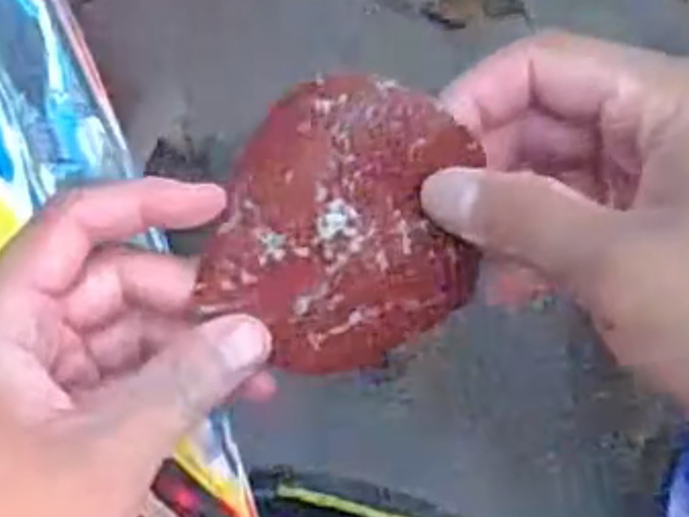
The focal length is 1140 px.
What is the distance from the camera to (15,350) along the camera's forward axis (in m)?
0.303

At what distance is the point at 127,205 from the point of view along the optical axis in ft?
1.043

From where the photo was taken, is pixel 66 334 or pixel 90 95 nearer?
pixel 66 334

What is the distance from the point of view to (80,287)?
1.080 feet

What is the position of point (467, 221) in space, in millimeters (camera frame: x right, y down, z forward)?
(33, -10, 310)

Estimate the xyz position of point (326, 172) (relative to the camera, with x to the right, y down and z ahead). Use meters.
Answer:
(-0.005, -0.024, 0.319)

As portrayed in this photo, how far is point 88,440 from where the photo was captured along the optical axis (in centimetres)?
30.5

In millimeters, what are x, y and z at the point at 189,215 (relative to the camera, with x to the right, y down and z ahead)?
(-45, -12, 327)

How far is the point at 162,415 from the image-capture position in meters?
0.313

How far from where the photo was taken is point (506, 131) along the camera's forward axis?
331 millimetres

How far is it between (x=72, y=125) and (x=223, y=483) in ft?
0.576

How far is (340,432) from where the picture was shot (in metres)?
0.872

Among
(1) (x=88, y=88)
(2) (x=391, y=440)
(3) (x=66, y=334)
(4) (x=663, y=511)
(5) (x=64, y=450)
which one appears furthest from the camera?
(2) (x=391, y=440)

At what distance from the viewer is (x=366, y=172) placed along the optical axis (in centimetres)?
31.8

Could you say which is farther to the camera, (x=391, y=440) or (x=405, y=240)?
(x=391, y=440)

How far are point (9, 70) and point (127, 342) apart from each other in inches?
6.73

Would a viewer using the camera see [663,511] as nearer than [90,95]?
No

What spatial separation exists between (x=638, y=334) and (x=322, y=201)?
9.1 centimetres

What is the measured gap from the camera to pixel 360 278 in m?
0.332

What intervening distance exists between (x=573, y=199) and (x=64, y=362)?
0.153m

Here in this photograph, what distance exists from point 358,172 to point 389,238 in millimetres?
22

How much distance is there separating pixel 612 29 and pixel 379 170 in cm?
115.7

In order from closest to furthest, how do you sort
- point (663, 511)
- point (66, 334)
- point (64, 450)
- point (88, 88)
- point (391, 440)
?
point (64, 450)
point (66, 334)
point (88, 88)
point (663, 511)
point (391, 440)
